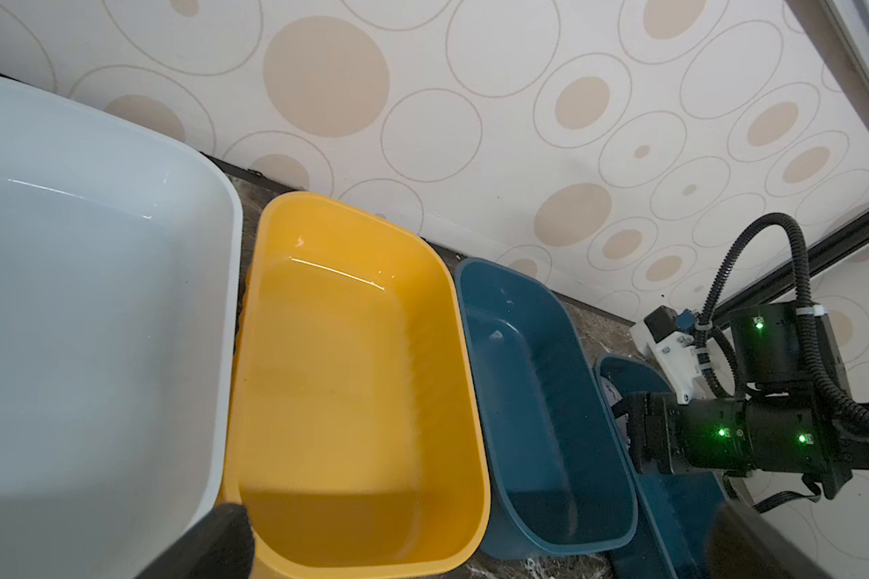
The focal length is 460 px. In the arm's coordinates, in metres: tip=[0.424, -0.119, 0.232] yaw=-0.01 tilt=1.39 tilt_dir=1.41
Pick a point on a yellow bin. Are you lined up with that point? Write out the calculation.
Yellow bin: pixel (355, 458)
Going straight down, the gripper lands: below the picture
Offset right in the picture ≈ 0.062 m
Offset up in the picture ≈ 0.126 m
Picture right, in the arm's axes = (cos(yaw), sin(yaw)) = (cos(-0.01), sin(-0.01)) = (1.000, -0.010)
Picture up, in the arm's axes = (-sin(yaw), cos(yaw)) = (0.010, 1.000)
Move = offset right × picture right + offset up × picture up = 0.062 × (1.000, -0.010) + 0.126 × (0.010, 1.000) = (0.063, 0.125) m
Goal = tip + move = (0.424, -0.119) + (0.063, 0.125) = (0.487, 0.006) m
Distance to move = √(0.063² + 0.125²) = 0.140 m
Lined up (within 0.02 m)? 0.140 ≥ 0.02, so no
